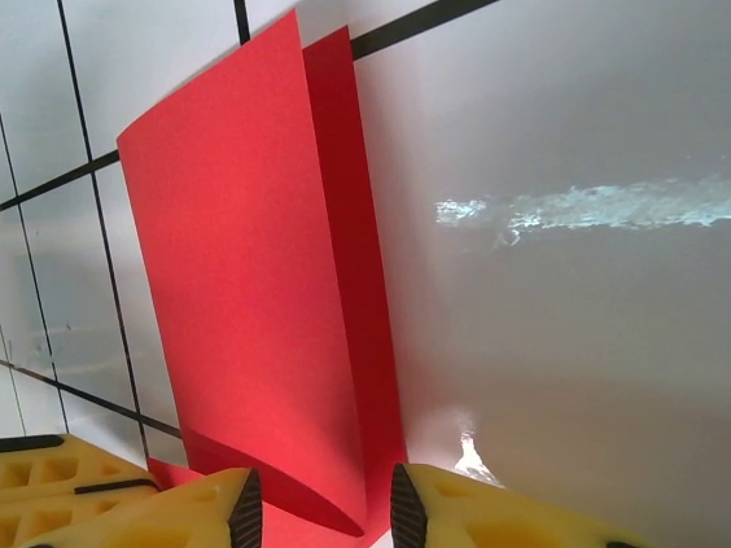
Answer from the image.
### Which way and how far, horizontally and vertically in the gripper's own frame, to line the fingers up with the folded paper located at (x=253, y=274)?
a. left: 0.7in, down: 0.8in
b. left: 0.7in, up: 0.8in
b

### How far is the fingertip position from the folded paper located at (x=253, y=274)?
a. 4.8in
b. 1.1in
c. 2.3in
c

